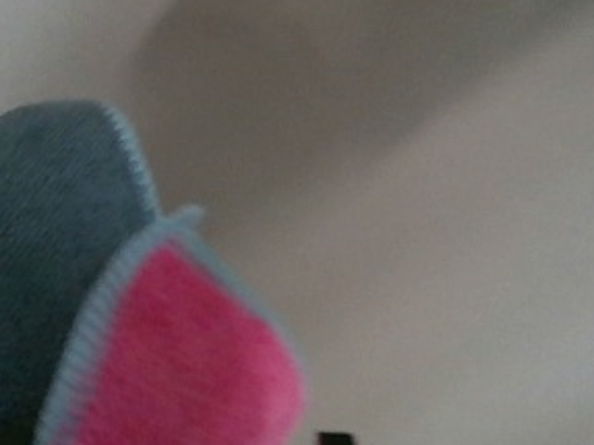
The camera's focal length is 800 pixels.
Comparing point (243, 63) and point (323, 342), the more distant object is point (323, 342).
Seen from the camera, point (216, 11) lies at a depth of 0.374 metres.
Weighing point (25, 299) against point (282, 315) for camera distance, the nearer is point (25, 299).
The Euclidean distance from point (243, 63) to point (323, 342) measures 0.185 metres.
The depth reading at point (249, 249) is 0.453 metres.
